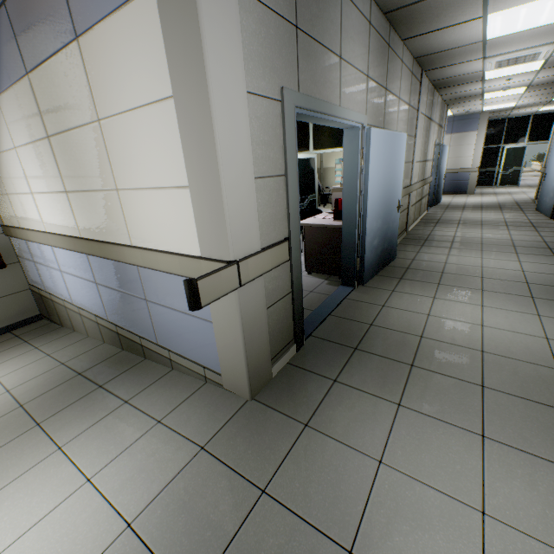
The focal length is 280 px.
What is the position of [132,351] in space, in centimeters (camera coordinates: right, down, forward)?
(-167, 87, 321)

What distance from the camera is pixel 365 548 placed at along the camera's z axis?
4.23ft

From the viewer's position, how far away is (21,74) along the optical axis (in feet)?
8.27

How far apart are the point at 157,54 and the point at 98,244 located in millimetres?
1809

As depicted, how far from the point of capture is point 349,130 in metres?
3.30

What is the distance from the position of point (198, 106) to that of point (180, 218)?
0.72m

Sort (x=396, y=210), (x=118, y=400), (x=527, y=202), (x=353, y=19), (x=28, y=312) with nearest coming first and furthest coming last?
(x=118, y=400) → (x=353, y=19) → (x=396, y=210) → (x=28, y=312) → (x=527, y=202)

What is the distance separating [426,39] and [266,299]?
470 cm

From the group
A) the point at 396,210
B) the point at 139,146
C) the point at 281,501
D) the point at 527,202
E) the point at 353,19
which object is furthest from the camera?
the point at 527,202

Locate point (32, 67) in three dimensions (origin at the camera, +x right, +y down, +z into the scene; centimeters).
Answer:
(-210, -179, 238)

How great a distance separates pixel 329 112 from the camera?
2506 millimetres

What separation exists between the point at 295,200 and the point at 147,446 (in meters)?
2.10

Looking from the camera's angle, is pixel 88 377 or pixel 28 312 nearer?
pixel 88 377

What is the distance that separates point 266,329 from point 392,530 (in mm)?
1337

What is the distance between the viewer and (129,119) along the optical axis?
189 cm

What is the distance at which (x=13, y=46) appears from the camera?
2.43 meters

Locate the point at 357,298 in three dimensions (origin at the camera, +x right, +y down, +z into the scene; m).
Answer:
(1.07, 0.28, 3.69)

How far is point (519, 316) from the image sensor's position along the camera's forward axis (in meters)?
3.02

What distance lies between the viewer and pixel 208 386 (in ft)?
7.93

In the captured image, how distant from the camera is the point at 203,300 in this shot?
5.12 ft

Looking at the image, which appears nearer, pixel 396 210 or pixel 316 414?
pixel 316 414

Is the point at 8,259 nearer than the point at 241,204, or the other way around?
the point at 241,204

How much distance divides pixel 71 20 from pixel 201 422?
2941 mm
